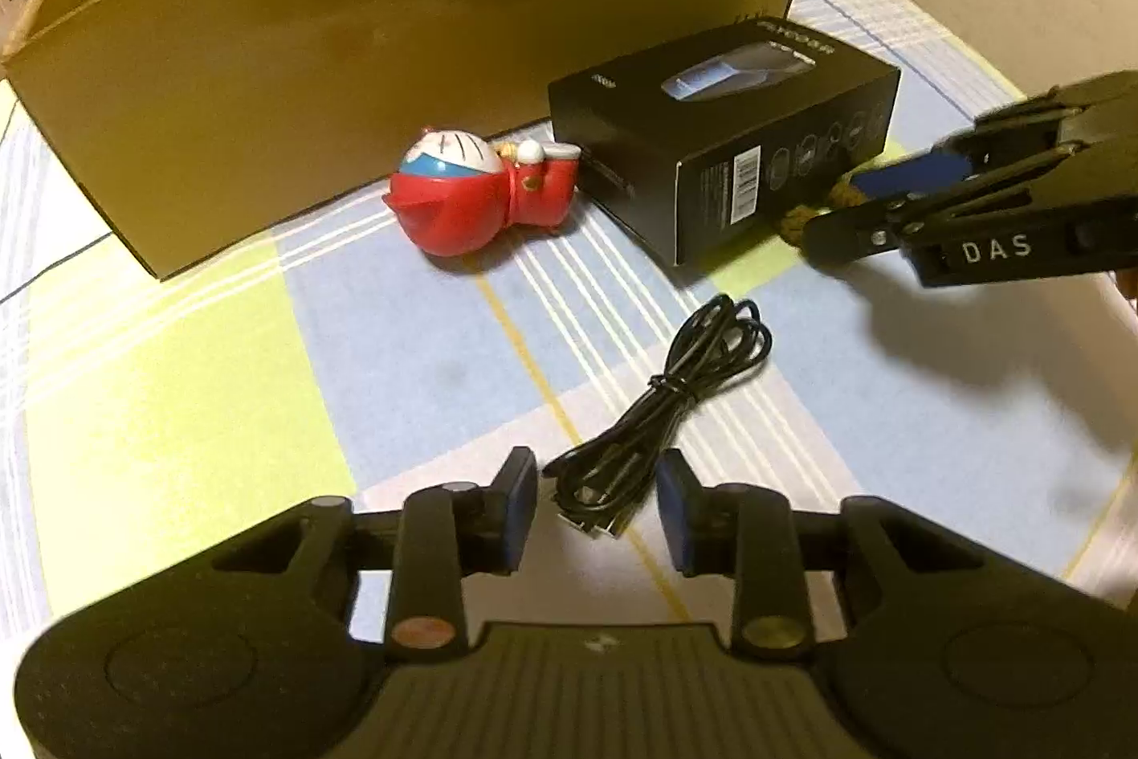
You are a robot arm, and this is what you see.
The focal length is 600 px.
**Distance of the cardboard box near 256,15 from the lens?**
Somewhere near 14.6 centimeters.

**In this image, is the red toy near 457,189 narrower than 1.7 centimeters?**
Nope.

**Determine the length of the red toy near 457,189.**
6.4 centimeters.

**Find the distance between the black product box near 703,135 and the camera.**
Roughly 18.2 centimeters.

